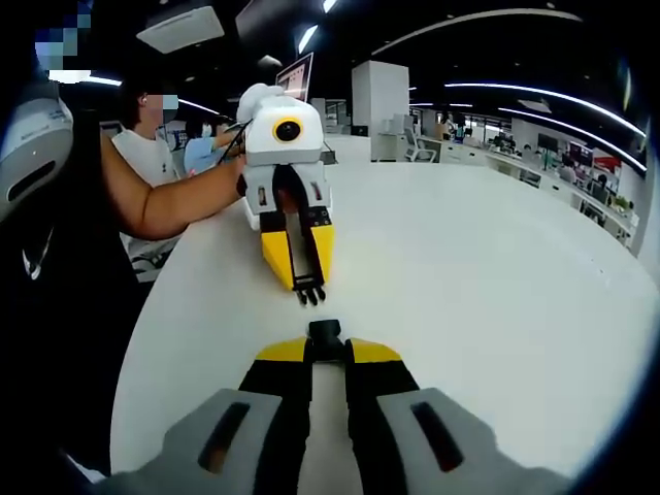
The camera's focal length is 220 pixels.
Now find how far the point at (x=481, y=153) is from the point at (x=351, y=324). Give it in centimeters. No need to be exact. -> About 283 cm.
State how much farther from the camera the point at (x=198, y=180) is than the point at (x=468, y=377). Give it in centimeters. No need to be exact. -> About 21 cm.
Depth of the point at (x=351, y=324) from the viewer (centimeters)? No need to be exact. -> About 15 cm.
